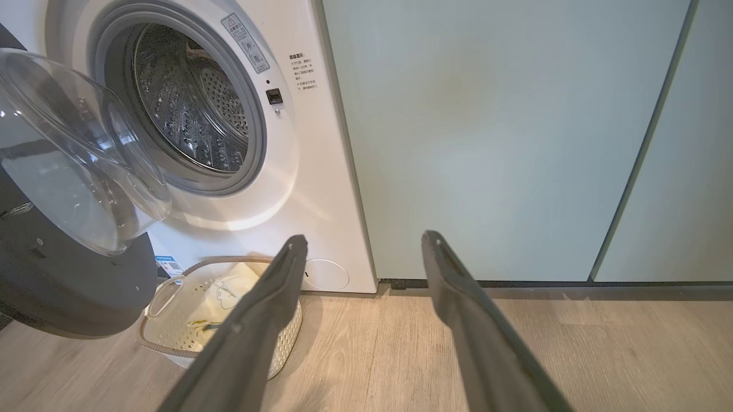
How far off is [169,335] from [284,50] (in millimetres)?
606

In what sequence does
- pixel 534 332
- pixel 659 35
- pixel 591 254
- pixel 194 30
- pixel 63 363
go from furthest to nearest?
pixel 63 363, pixel 534 332, pixel 591 254, pixel 194 30, pixel 659 35

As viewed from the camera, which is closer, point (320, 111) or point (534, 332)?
point (320, 111)

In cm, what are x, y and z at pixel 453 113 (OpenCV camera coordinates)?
(12.5, -13.1, 38.9)

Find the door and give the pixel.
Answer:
(58, 286)

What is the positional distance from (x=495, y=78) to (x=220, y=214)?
1.893ft

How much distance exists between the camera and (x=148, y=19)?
39.4cm

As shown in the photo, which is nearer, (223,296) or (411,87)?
(411,87)

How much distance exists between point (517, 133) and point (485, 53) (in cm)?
12.1

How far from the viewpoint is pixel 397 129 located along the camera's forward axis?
1.357ft

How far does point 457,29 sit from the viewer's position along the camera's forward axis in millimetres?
330

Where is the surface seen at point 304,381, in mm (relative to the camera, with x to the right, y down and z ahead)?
(-116, 341, 537)

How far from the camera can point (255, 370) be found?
0.064m

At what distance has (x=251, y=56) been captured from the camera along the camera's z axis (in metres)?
0.401

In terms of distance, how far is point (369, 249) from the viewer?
58.1 cm

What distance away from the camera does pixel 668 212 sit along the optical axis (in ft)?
1.388

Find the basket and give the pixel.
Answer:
(163, 295)

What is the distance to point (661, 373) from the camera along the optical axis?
44.8 centimetres

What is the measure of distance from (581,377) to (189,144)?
89.0cm
